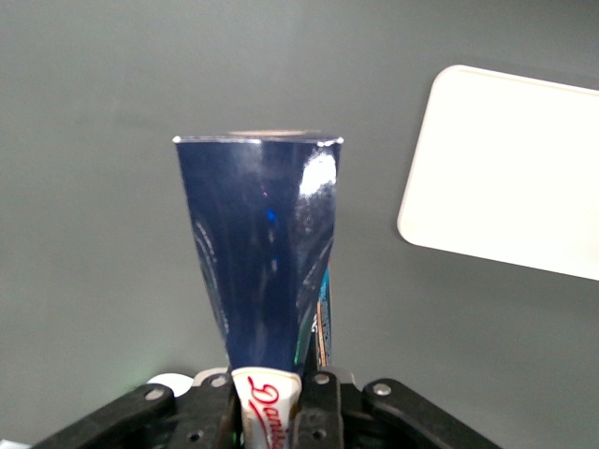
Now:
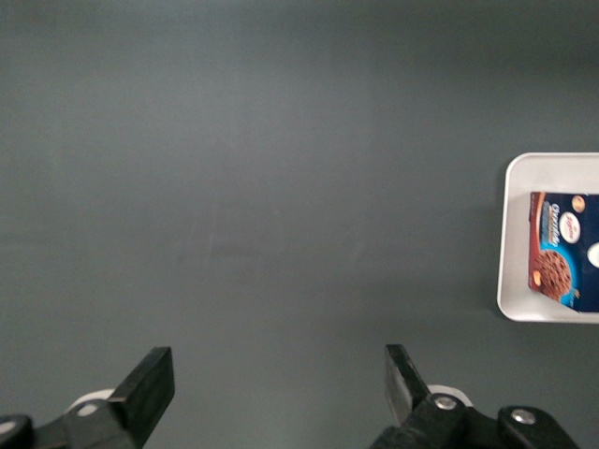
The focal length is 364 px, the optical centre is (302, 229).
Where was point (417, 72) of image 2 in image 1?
out of view
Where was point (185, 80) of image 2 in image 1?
out of view
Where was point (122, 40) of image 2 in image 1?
out of view
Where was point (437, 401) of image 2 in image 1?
on the gripper
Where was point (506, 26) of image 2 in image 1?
out of view
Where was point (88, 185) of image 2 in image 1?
out of view
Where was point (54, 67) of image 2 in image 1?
out of view
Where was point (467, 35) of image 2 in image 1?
out of view
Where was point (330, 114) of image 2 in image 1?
out of view
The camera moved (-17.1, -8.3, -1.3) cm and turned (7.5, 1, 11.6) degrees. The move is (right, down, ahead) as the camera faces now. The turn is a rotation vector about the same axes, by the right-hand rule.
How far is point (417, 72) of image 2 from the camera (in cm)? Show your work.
Same point in image 1: out of view, so can't triangulate
Depth by eye: about 53.2 cm
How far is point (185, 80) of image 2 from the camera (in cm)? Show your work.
Same point in image 1: out of view, so can't triangulate
Depth by eye: about 55.4 cm
